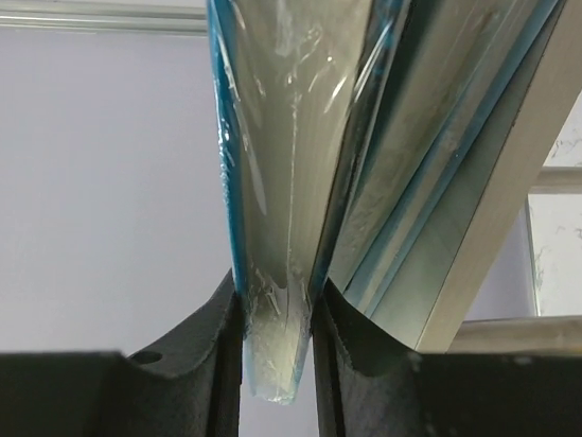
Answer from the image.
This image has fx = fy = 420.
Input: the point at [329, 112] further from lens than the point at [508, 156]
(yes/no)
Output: No
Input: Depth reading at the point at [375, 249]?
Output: 18.3 centimetres
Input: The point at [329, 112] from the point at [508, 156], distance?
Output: 7.4 centimetres
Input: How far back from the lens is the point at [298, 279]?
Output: 10.5 centimetres
